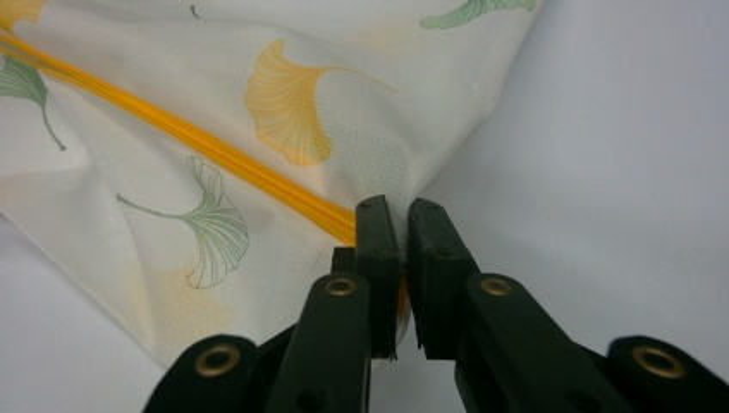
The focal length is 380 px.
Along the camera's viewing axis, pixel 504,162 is 7 inches out.
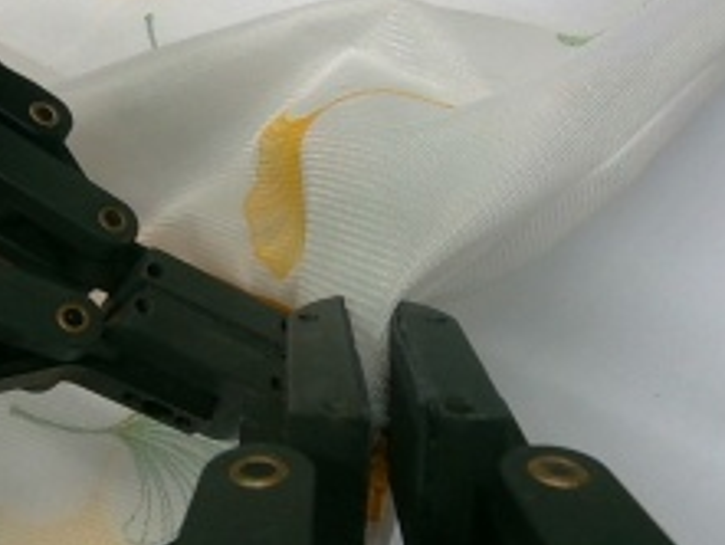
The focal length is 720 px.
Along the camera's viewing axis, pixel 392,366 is 4 inches out.
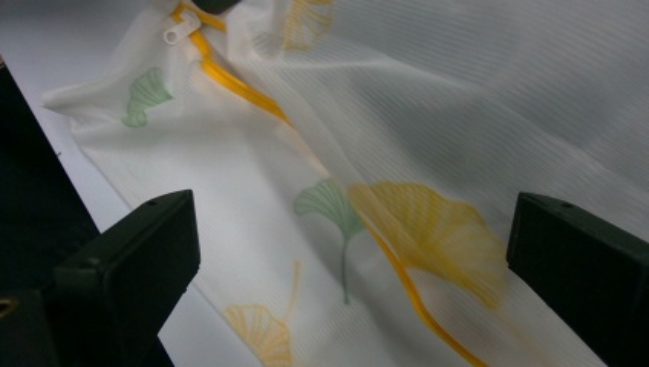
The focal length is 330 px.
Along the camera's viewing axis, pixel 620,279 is 3 inches out.
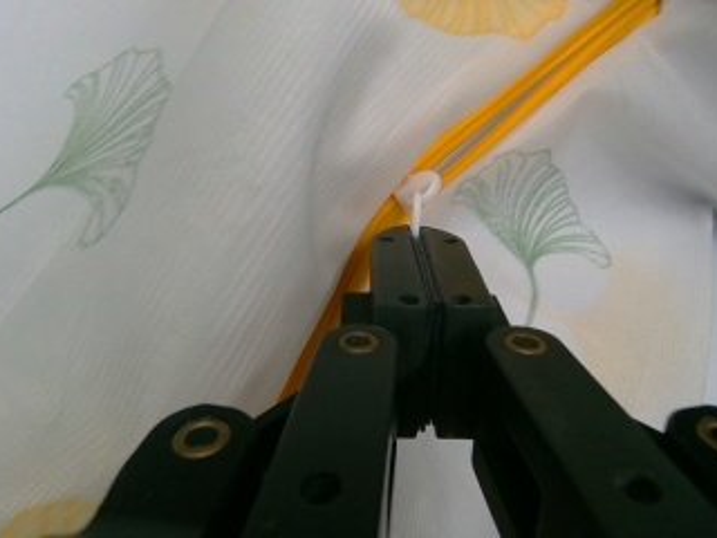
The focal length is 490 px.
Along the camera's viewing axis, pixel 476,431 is 3 inches out.
